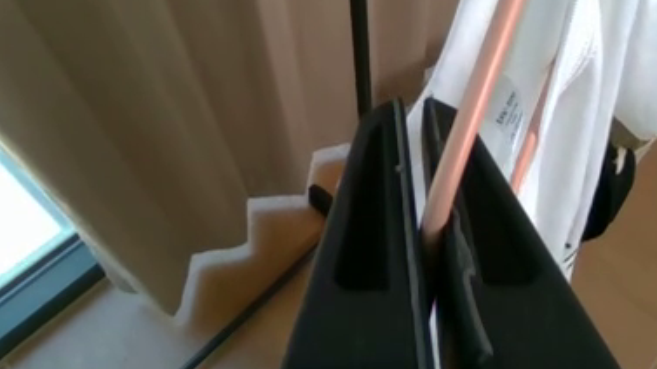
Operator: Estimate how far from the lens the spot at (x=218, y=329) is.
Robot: 1218 millimetres
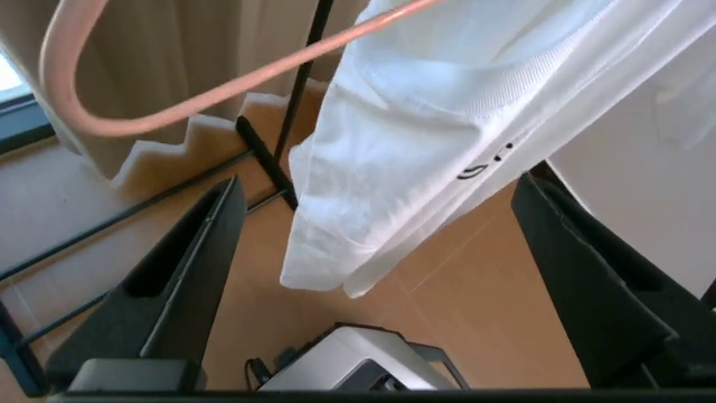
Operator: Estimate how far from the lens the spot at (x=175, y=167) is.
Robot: 1085 millimetres
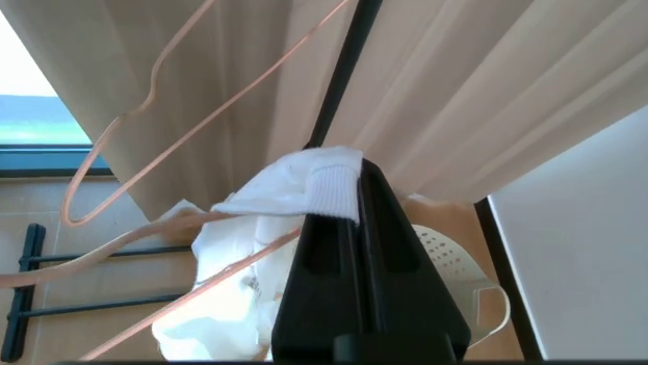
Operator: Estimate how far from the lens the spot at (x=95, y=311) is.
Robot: 1019 millimetres
